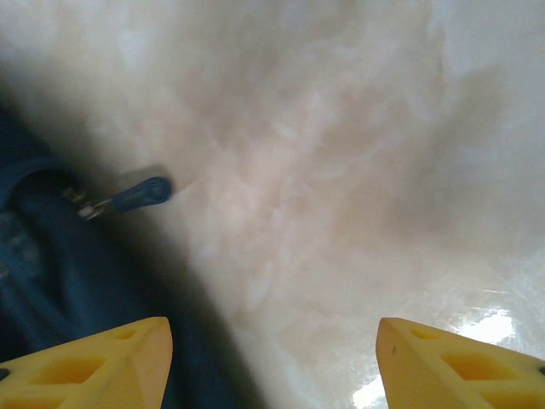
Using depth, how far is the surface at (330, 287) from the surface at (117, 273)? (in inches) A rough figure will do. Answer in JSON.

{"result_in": 4}

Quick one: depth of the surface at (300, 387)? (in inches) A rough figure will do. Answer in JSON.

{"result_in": 6}

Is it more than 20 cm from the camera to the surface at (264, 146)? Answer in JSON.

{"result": false}

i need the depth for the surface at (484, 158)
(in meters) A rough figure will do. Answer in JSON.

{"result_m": 0.10}

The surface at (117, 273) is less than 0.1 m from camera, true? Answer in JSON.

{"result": false}

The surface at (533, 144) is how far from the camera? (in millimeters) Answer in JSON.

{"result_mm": 94}

